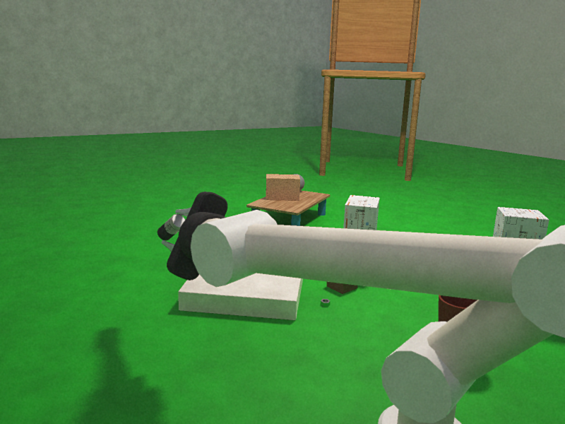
Query: which is deeper the box located at (x=282, y=187) or the battery located at (x=170, y=227)
Result: the box
Query: I'd like the distance from the camera to the surface at (x=407, y=402). (Unit: m)
Result: around 0.48 m
Query: Is the surface at (x=124, y=273) or is the surface at (x=313, y=210) the farther one from the camera?
Result: the surface at (x=313, y=210)
Query: Tell me how far into the scene the surface at (x=183, y=152) sits, measured from the camera. (Unit: m)
Result: around 2.62 m
Query: Give me the range from the camera to the surface at (x=133, y=261). (Unit: m)
Result: around 1.07 m
Query: The surface at (x=511, y=204) is how far from the camera, in m?
Result: around 1.70 m
Query: I'd like the distance from the camera to the surface at (x=380, y=217). (Unit: m)
Result: around 1.48 m
Query: Estimate the real-world distance between the battery located at (x=170, y=227) and the box located at (x=282, y=187). (Unit: m)
Result: around 0.65 m
